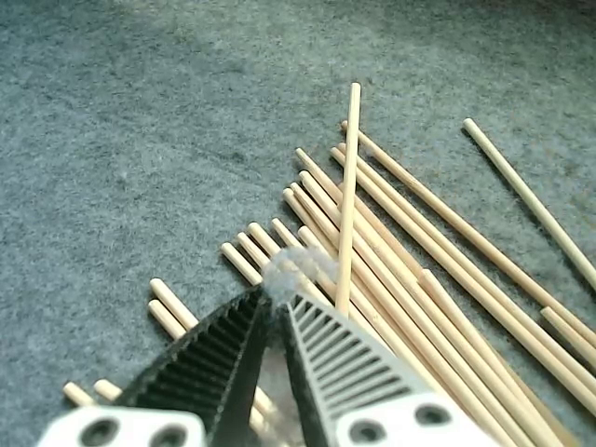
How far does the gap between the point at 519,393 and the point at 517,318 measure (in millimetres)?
31

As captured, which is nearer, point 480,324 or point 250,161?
point 480,324

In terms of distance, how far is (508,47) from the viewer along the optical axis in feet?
0.910

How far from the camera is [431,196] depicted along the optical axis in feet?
0.683

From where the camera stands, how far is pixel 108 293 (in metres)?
0.185

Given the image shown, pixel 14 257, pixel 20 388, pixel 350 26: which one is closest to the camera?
pixel 20 388

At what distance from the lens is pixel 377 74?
26.0 centimetres

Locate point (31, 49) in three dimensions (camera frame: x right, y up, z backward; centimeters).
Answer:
(-16.9, 11.0, -26.6)

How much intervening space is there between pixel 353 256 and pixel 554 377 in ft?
0.307

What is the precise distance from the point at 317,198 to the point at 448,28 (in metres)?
0.172

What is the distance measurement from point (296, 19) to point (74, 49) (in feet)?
0.474

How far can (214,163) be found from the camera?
0.729 feet

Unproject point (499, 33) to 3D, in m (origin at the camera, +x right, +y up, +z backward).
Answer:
(0.136, 0.128, -0.285)

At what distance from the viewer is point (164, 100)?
246 millimetres

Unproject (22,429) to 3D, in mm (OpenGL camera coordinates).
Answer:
(-104, -78, -158)

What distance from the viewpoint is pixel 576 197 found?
217mm

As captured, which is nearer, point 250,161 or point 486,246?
point 486,246

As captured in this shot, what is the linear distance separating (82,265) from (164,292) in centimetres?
4.4

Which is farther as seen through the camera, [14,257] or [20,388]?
[14,257]

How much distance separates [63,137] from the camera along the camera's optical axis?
23.0 cm

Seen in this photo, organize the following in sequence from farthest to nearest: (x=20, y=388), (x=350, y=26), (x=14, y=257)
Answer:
1. (x=350, y=26)
2. (x=14, y=257)
3. (x=20, y=388)

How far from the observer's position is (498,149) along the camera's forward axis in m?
0.232

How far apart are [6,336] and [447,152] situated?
22.7 centimetres
